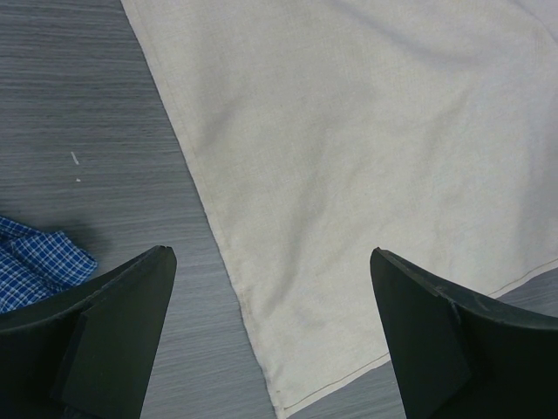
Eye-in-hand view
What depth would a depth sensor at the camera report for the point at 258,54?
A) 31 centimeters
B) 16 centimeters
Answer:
A
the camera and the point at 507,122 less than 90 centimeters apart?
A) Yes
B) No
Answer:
A
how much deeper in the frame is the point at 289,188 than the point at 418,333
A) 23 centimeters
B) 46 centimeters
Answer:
A
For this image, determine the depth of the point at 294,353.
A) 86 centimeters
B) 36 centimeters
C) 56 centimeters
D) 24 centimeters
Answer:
B
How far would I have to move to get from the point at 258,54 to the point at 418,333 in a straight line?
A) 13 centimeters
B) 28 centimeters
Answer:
B
